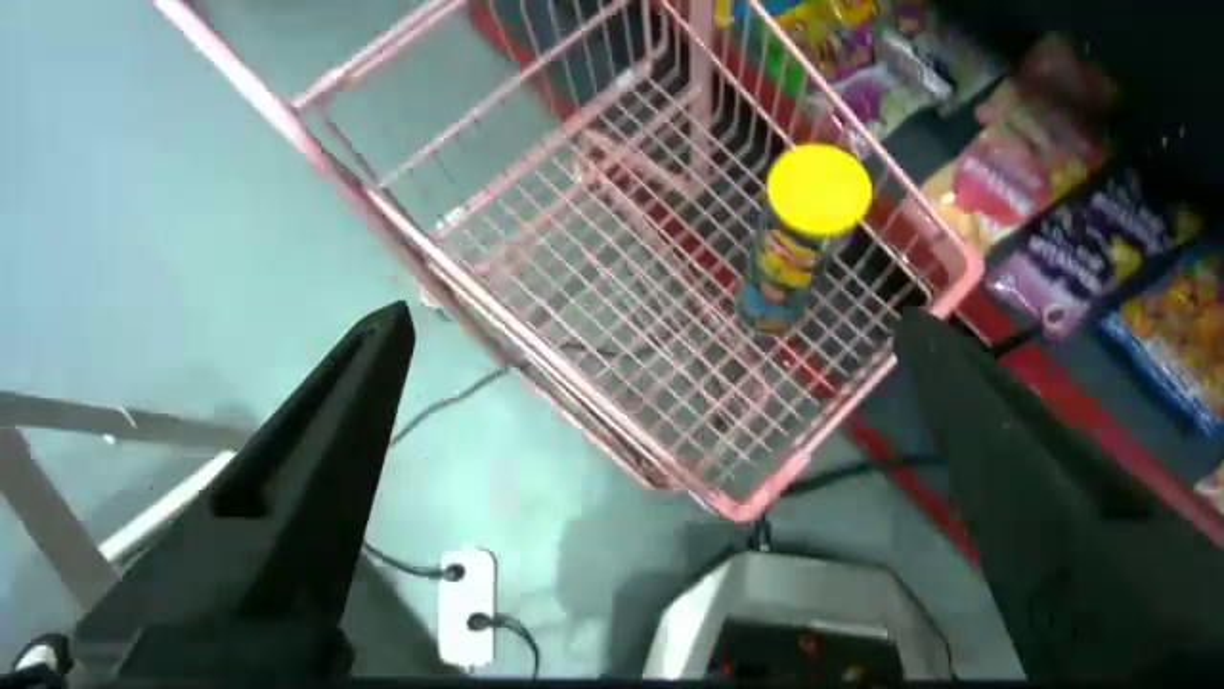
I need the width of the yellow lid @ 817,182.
0.068m
